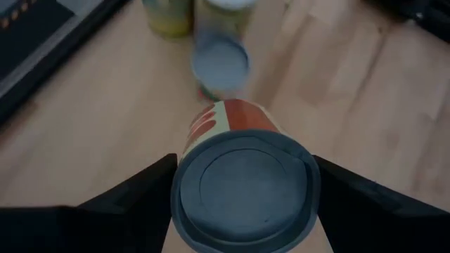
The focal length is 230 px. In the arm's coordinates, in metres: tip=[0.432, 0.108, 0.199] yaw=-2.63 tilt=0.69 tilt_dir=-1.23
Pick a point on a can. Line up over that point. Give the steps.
Can: at (242, 178)
Spot straight below the gripper: (247, 168)
Error right in the image ≈ -0.006 m
Error up in the image ≈ -0.007 m
Image right, in the arm's axes = (cos(yaw), sin(yaw)) = (cos(-2.63), sin(-2.63)) = (-0.872, -0.490)
Image up, in the arm's axes = (-sin(yaw), cos(yaw)) = (0.490, -0.872)
Move = error right · image right + error up · image up = -0.006 · (-0.872, -0.490) + (-0.007) · (0.490, -0.872) = (0.002, 0.009) m
New position = tip + move = (0.432, 0.108) + (0.002, 0.009) = (0.434, 0.117) m
Distance to move = √(0.002² + 0.009²) = 0.009 m
Lined up before the move (within 0.02 m)? 0.009 < 0.02, so yes
